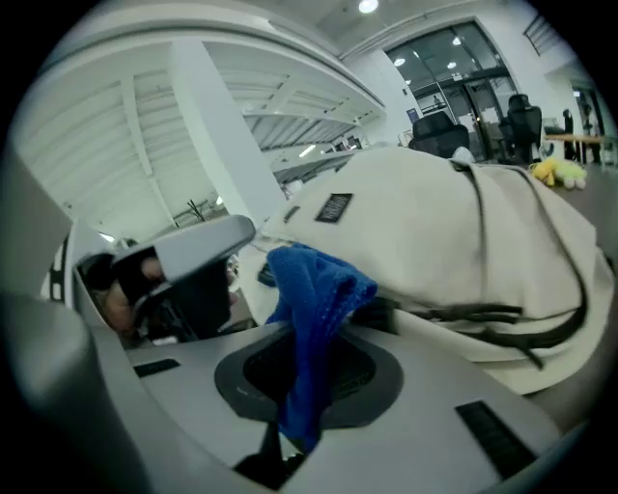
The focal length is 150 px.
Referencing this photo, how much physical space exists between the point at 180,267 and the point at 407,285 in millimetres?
152

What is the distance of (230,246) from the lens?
9.9 cm

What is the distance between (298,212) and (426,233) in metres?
0.13

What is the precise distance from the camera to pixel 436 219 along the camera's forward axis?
100 mm

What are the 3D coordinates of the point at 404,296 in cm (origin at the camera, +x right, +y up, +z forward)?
(6.6, -3.6, 9.3)

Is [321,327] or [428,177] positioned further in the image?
[428,177]

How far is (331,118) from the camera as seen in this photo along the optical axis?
4.094 feet

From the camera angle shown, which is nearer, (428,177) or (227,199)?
(428,177)

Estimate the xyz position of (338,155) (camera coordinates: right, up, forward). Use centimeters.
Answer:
(24.0, 87.2, 123.1)

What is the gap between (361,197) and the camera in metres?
0.14

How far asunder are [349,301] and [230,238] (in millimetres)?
94

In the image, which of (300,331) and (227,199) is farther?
(227,199)

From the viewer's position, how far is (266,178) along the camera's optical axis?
2.100 feet

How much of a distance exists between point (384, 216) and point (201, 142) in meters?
0.87

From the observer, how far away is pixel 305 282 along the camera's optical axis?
9.4cm

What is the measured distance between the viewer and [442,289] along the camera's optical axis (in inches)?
3.15

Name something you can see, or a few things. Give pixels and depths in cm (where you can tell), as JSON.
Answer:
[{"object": "backpack", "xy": [454, 221]}, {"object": "cloth", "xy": [313, 304], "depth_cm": 8.7}]

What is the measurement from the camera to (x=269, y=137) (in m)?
1.14
